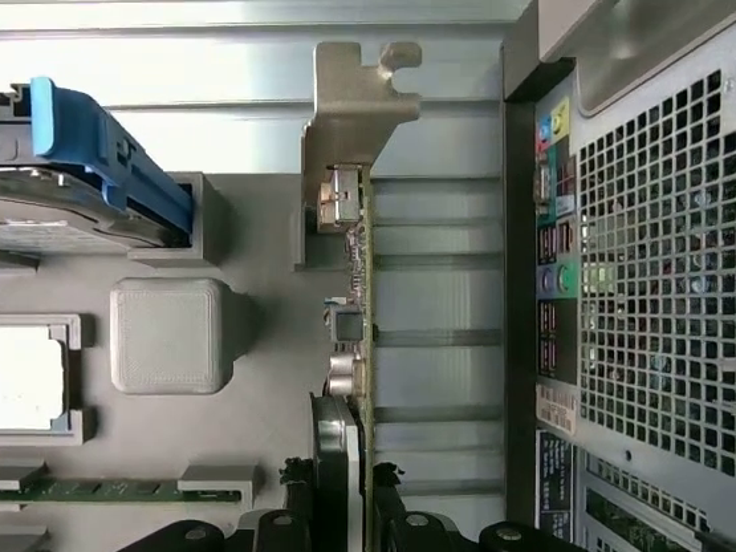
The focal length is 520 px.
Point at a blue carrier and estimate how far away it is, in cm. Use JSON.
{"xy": [100, 147], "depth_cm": 12.1}
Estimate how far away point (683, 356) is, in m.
0.155
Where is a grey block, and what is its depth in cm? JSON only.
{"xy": [167, 333], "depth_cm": 12.7}
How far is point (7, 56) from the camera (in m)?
0.268
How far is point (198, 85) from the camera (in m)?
0.269
